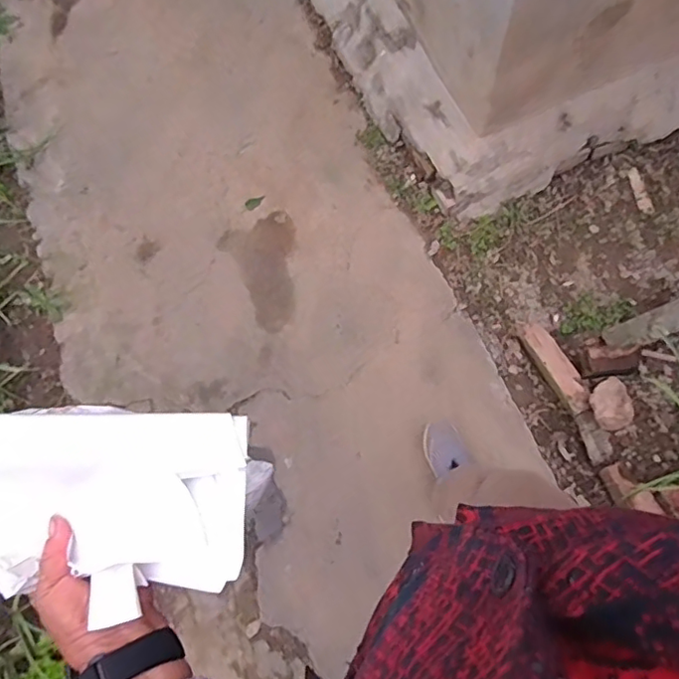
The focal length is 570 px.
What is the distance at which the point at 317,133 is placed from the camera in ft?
5.029

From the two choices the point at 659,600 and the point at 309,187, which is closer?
the point at 659,600

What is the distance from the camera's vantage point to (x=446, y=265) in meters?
1.404

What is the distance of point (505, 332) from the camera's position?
1.346m

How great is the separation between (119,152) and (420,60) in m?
0.806

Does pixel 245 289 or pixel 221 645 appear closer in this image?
pixel 221 645

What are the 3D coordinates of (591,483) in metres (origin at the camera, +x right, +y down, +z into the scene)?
(0.538, 0.309, 1.201)

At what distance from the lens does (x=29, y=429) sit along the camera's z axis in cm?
40.6

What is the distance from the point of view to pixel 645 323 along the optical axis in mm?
1187

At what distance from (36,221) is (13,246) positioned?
3.30 inches

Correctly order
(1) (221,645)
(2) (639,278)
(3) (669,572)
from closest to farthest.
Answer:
(3) (669,572), (1) (221,645), (2) (639,278)

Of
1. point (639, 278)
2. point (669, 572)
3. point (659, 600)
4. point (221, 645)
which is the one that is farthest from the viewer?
point (639, 278)

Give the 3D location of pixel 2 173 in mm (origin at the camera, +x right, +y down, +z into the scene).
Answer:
(-864, -424, 1466)

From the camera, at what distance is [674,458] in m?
1.146

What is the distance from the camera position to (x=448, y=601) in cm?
29.1

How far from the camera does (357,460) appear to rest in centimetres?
124.6

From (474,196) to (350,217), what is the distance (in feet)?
1.015

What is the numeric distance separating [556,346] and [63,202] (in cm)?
125.7

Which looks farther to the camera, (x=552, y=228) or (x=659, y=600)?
(x=552, y=228)

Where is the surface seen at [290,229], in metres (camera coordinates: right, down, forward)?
(-0.124, -0.278, 1.447)

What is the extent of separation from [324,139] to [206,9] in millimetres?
542

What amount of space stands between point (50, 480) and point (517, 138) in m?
1.254

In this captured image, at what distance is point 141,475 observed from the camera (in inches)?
16.14
